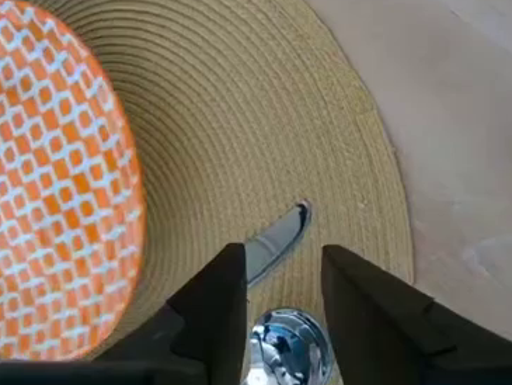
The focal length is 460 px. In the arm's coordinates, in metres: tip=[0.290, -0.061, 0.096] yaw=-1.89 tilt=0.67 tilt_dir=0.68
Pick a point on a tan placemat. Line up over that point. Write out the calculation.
Tan placemat: at (250, 104)
Going straight down, the gripper lands at: (403, 230)
Gap right in the image: about -0.074 m
Gap up in the image: about 0.058 m
Image right, in the arm's axes = (cos(yaw), sin(yaw)) = (cos(-1.89), sin(-1.89)) = (-0.314, -0.949)
Image up, in the arm's axes = (-sin(yaw), cos(yaw)) = (0.949, -0.314)
Move = gap right * image right + gap up * image up = -0.074 * (-0.314, -0.949) + 0.058 * (0.949, -0.314) = (0.078, 0.052) m
New position = tip + move = (0.290, -0.061) + (0.078, 0.052) = (0.368, -0.009) m
Distance to move = sqrt(0.078^2 + 0.052^2) = 0.094 m
Lined up before the move (within 0.02 m)? 0.094 >= 0.02, so no
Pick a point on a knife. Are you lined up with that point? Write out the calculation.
Knife: at (271, 243)
Going straight down, the gripper lands at: (403, 230)
Gap right in the image: about -0.064 m
Gap up in the image: about -0.011 m
Image right, in the arm's axes = (cos(yaw), sin(yaw)) = (cos(-1.89), sin(-1.89)) = (-0.314, -0.949)
Image up, in the arm's axes = (-sin(yaw), cos(yaw)) = (0.949, -0.314)
Move = gap right * image right + gap up * image up = -0.064 * (-0.314, -0.949) + (-0.011) * (0.949, -0.314) = (0.010, 0.064) m
New position = tip + move = (0.290, -0.061) + (0.010, 0.064) = (0.300, 0.003) m
Distance to move = sqrt(0.010^2 + 0.064^2) = 0.065 m
Lined up (within 0.02 m)? 0.065 >= 0.02, so no
